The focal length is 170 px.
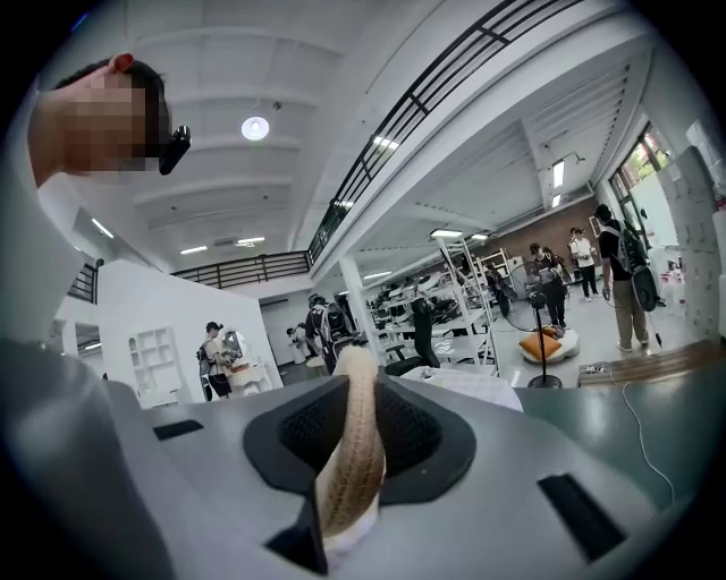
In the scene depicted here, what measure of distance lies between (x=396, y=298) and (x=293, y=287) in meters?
3.56

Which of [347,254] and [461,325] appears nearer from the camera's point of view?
[461,325]

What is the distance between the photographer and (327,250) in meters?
3.77

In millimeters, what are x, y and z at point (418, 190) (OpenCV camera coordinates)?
(633, -1199, 1813)

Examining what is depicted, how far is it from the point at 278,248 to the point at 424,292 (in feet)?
28.47

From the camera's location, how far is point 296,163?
4.45 metres

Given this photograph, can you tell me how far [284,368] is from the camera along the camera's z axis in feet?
16.45

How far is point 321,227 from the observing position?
14.167 ft

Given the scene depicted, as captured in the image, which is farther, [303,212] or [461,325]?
[303,212]

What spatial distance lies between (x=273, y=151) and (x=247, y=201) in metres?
2.19

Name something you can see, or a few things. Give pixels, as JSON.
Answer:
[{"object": "beige woven ring", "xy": [351, 459]}]

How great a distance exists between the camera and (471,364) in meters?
2.35

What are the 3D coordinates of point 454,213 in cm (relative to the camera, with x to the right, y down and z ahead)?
(196.6, -172.4, 332.4)

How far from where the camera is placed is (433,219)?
9.834 feet

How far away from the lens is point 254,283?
176.36 inches

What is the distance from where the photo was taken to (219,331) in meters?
2.69

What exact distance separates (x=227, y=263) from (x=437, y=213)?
18.512ft

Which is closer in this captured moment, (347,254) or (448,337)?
(448,337)
